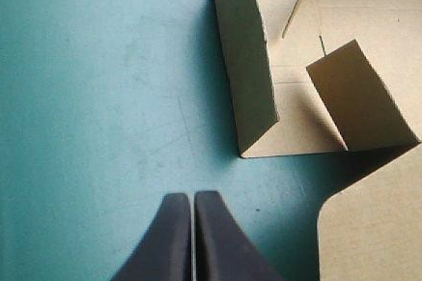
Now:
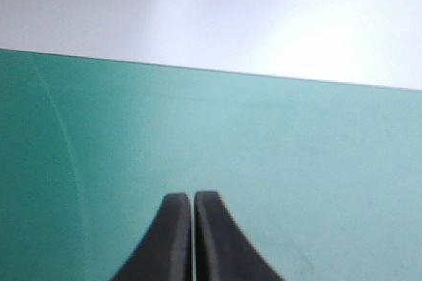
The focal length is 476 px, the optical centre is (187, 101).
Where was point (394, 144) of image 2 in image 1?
out of view
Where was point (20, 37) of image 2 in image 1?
out of view
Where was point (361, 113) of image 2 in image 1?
out of view
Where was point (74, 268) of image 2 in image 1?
out of view
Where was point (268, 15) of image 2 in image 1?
out of view
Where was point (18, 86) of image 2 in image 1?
out of view
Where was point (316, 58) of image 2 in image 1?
out of view
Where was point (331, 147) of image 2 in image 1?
out of view
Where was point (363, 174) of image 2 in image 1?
out of view
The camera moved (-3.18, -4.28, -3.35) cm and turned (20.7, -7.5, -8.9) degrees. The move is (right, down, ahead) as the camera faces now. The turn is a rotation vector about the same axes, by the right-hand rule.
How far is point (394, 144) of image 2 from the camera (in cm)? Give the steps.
In image 1: out of view, so can't triangulate
Estimated depth ≈ 59.1 cm
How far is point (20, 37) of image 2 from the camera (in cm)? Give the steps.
In image 1: out of view, so can't triangulate
Estimated depth ≈ 174.1 cm
